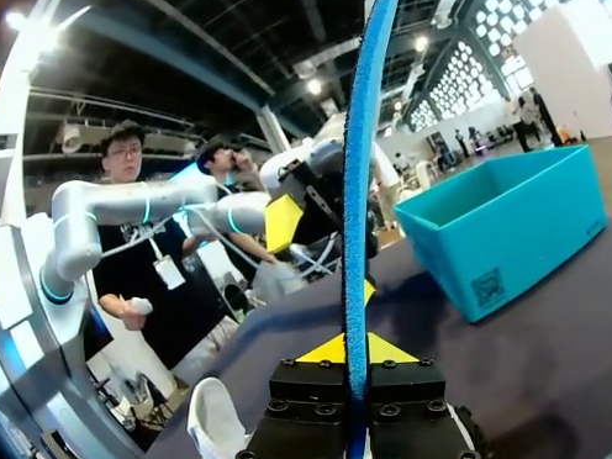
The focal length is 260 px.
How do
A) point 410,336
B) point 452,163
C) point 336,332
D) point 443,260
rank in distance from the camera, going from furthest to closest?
point 452,163, point 336,332, point 410,336, point 443,260

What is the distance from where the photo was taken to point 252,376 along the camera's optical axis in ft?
1.525

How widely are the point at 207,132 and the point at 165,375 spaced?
5779 mm

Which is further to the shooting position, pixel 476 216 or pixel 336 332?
pixel 336 332

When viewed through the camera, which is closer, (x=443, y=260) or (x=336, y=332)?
(x=443, y=260)

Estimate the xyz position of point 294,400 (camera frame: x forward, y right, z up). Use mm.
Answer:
(72, -6, -55)

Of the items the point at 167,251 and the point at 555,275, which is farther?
the point at 167,251

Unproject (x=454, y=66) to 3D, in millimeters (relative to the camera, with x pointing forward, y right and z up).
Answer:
(5485, 3962, 4843)

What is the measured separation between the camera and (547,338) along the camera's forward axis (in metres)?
0.160

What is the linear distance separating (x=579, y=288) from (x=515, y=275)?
0.094m

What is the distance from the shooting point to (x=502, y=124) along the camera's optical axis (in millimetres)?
4690

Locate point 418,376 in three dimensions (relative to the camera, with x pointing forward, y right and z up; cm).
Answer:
(6.7, 3.4, -4.7)

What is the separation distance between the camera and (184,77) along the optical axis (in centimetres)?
422.8

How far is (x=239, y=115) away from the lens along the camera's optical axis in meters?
6.362

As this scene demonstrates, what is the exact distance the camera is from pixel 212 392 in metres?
0.140

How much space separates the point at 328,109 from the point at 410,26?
11.060 ft

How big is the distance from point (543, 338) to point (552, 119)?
6371 mm

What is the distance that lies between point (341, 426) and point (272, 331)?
660 mm

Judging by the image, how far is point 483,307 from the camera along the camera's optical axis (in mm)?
259

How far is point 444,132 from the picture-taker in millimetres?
5931

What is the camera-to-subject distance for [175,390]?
2.477m

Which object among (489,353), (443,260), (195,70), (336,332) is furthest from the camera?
(195,70)

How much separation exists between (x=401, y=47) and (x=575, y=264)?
7.129 meters
